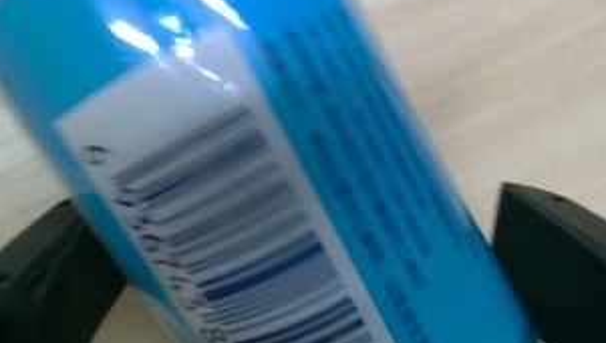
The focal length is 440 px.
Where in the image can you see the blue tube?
(260, 186)

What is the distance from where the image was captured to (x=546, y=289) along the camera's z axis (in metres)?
0.082

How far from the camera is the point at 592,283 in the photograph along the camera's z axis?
72mm

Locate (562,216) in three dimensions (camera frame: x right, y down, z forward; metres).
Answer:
(0.045, 0.008, 0.080)

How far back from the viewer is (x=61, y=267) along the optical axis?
0.063m

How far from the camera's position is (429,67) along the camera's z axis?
0.125 meters

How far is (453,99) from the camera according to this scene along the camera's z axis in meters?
0.128

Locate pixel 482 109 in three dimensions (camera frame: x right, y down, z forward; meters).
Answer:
(0.052, -0.018, 0.132)

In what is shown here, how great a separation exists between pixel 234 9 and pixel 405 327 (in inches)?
2.22

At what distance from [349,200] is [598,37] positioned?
0.125 metres

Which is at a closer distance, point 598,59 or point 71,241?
point 71,241

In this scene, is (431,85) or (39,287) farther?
(431,85)

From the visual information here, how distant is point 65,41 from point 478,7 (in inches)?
4.54

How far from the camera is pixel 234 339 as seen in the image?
64 millimetres

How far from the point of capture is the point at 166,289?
0.196 feet

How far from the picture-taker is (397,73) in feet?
0.399

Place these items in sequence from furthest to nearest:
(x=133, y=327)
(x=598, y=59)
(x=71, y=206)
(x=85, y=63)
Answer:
(x=598, y=59) → (x=133, y=327) → (x=71, y=206) → (x=85, y=63)

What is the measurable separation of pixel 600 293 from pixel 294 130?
0.054m
